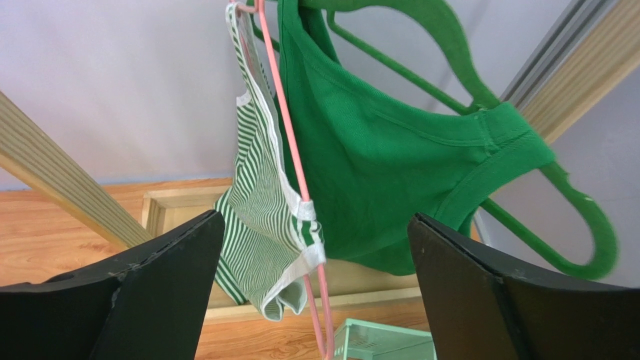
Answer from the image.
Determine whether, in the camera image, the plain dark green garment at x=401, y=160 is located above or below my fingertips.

In the camera image, the plain dark green garment at x=401, y=160 is above the fingertips.

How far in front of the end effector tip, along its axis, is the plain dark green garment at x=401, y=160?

I'd say 5 inches.

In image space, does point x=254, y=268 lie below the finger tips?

Yes.

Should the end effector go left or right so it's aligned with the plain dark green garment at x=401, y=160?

Pretty sure it's right.

